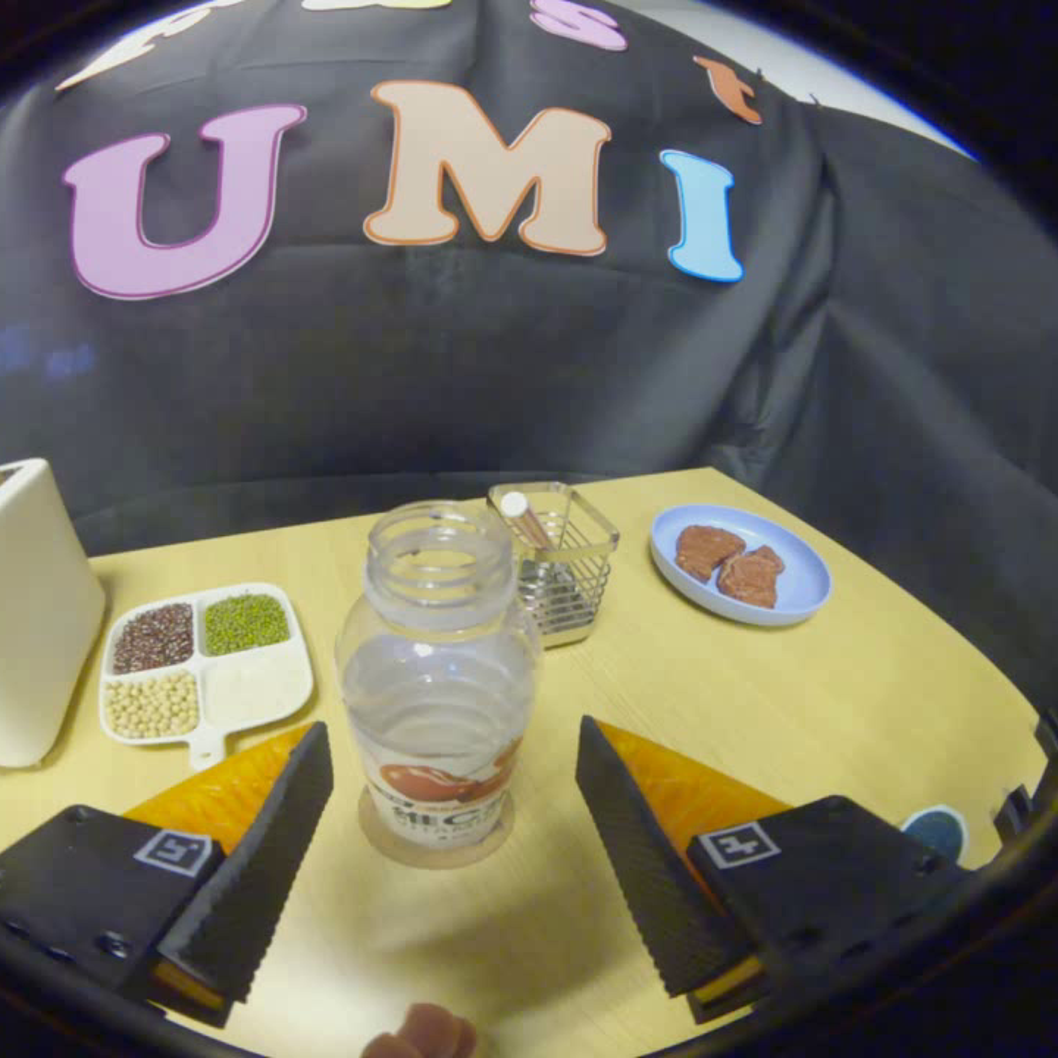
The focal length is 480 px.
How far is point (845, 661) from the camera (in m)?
0.321
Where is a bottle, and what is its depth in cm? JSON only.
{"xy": [435, 648], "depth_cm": 12.2}
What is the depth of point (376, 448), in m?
0.592
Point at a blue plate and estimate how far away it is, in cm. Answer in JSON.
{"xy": [808, 578], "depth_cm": 40.9}
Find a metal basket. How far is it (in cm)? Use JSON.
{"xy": [560, 570], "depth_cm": 31.6}
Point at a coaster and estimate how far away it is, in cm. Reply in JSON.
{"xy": [423, 857], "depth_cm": 18.9}
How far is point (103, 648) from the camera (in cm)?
29.8
